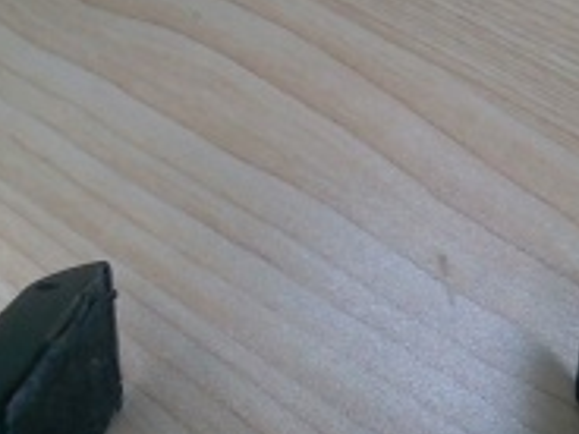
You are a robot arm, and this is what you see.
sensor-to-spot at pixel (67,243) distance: 12 cm
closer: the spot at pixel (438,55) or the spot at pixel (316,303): The spot at pixel (316,303)
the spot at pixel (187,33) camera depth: 15 cm
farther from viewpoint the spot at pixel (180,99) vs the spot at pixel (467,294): The spot at pixel (180,99)
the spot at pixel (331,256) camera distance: 12 cm
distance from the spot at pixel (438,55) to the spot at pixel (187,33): 5 cm
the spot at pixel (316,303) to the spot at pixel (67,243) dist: 4 cm
